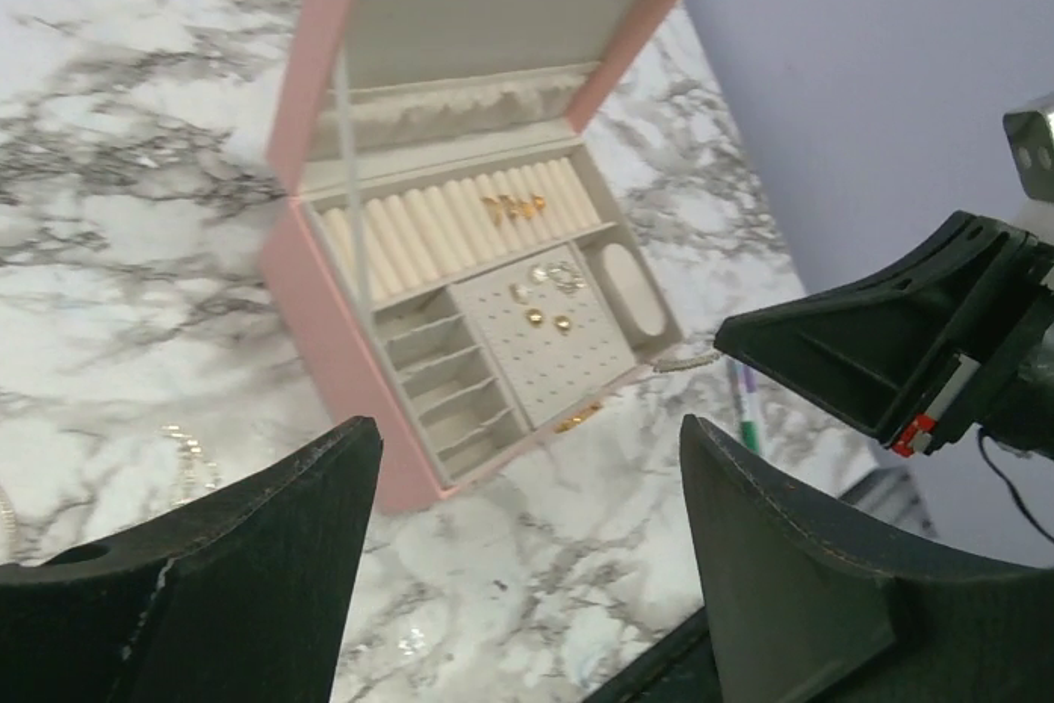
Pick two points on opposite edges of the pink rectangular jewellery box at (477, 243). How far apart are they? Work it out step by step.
Actual size ~ 24.9 cm
Endpoints: (268, 239), (639, 247)
Size in pixels = sqrt((639 - 268)**2 + (247 - 239)**2) = 371 px
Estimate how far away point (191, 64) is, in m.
0.40
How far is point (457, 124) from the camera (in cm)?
39.3
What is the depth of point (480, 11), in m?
0.32
